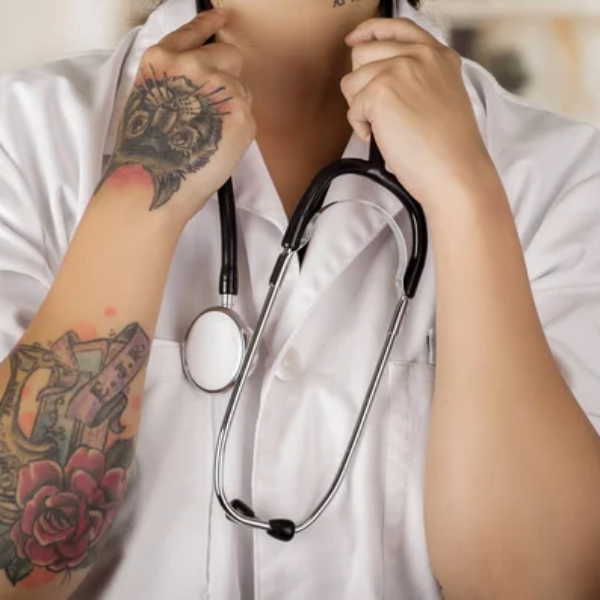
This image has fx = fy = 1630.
Q1. For the stethoscope chest piece, is its width over 89 millimeters?
A1. no

